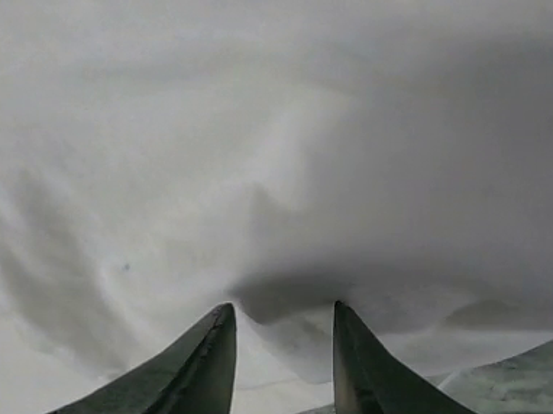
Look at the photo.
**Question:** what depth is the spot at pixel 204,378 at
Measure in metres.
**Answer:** 0.106 m, roughly.

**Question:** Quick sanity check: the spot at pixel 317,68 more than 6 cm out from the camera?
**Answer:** Yes

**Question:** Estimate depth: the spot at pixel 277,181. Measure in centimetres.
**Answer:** Somewhere near 13.1 cm.

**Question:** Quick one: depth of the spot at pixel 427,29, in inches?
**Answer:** The spot at pixel 427,29 sits about 4.2 in away.

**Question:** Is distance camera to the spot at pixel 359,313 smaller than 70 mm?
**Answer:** No

